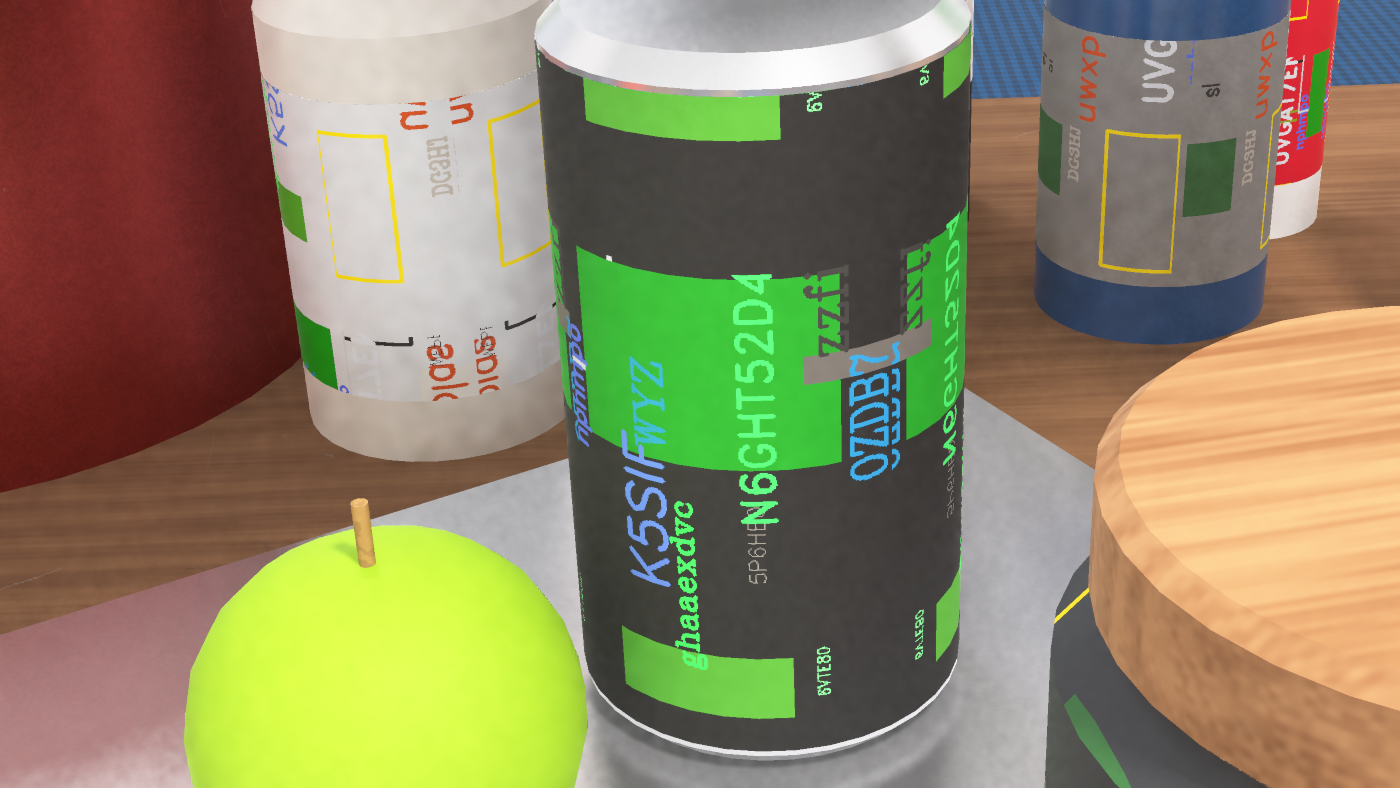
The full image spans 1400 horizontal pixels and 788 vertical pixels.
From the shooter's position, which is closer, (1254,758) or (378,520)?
(1254,758)

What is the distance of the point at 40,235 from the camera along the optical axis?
17.02 inches

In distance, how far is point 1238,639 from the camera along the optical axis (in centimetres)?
15.8

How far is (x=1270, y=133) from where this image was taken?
0.479 m

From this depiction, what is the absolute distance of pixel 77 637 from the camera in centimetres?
38.5

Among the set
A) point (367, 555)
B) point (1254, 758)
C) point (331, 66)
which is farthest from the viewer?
point (331, 66)

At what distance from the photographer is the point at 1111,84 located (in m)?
0.467

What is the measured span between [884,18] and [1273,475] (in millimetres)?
139

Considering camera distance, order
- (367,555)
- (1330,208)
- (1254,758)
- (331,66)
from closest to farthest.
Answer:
(1254,758), (367,555), (331,66), (1330,208)

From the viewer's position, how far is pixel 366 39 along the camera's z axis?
16.22 inches

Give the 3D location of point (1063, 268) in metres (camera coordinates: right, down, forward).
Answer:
(0.087, -0.030, 0.497)

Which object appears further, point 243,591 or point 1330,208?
point 1330,208

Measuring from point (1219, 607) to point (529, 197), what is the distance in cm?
29.7

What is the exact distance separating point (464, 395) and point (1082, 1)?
0.164m

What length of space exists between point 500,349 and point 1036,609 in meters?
0.135

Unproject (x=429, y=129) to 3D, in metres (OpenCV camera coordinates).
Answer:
(-0.055, -0.054, 0.421)

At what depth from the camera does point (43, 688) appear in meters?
0.371

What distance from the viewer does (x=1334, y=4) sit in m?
0.523

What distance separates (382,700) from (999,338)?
0.820 feet

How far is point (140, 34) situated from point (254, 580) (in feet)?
0.559

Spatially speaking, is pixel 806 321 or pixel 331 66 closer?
pixel 806 321

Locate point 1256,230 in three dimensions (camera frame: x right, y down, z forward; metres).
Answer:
(0.131, -0.038, 0.488)

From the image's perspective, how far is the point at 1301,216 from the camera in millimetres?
545
